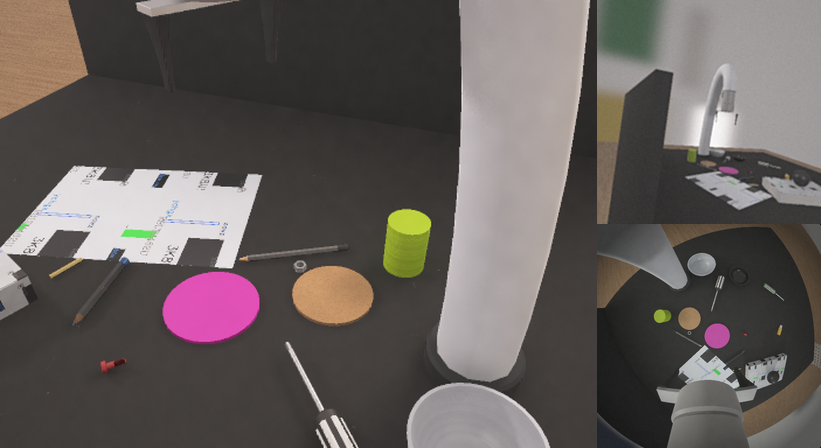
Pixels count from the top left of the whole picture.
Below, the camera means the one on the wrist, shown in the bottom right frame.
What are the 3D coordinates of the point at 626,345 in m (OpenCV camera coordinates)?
(-0.436, 0.051, 0.390)

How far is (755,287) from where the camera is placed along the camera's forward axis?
361 mm

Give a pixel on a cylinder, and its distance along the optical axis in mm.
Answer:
[662,316], 311 mm

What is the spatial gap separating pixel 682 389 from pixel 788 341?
0.578 m

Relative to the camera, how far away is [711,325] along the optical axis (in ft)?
1.266

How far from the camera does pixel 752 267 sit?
13.34 inches

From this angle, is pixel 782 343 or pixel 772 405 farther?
pixel 772 405

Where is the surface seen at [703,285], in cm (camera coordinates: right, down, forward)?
(-2.2, -19.9, 35.3)

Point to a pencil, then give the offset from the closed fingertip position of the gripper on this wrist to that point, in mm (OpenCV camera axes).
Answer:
[686, 337], offset (-85, -51, 227)

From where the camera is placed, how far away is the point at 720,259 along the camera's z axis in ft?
1.080

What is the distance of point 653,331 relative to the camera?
0.383m

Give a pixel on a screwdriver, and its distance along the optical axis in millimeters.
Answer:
(718, 287), 337 millimeters

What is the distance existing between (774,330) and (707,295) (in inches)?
13.67

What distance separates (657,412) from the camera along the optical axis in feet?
1.342

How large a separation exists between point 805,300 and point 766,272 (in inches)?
13.76

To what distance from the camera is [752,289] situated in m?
0.363

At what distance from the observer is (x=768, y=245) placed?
0.998ft

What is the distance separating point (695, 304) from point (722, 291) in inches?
4.68

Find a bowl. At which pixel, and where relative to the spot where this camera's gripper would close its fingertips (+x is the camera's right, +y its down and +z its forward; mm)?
[701, 264], offset (-24, -351, 166)

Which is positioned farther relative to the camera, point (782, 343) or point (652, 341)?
point (782, 343)

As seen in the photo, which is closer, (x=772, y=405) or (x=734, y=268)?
(x=734, y=268)

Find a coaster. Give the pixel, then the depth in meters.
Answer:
(717, 335), 0.396 meters
